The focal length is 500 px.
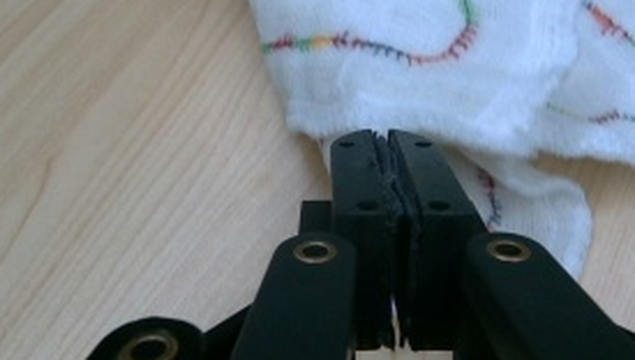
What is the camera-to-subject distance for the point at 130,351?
6.2 centimetres

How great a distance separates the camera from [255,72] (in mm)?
196

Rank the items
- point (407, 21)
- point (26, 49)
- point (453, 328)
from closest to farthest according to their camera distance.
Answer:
point (453, 328) → point (407, 21) → point (26, 49)

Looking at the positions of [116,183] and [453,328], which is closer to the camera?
[453,328]

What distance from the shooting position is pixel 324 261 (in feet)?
0.25

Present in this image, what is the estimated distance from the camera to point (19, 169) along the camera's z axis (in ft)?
0.63

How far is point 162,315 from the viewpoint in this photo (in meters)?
0.16

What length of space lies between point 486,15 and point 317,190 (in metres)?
0.07

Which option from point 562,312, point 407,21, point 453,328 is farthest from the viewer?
point 407,21

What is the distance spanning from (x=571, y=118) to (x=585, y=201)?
0.03 m

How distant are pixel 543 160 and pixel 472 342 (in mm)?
103

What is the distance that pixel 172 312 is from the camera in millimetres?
157

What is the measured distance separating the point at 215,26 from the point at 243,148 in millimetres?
62

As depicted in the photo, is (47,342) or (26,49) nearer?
(47,342)

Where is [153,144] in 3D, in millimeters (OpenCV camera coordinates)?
(-60, -13, 187)

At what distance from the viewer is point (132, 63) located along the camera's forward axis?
0.679 ft

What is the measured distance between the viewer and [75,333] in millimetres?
158

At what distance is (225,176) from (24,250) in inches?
2.85

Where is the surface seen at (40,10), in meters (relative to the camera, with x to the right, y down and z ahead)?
(-0.123, -0.076, 0.230)

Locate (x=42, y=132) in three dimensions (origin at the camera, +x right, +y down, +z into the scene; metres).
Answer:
(-0.105, -0.018, 0.197)

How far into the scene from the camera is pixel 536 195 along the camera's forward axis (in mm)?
149

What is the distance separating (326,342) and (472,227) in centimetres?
3.7

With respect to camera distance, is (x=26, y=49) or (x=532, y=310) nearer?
(x=532, y=310)
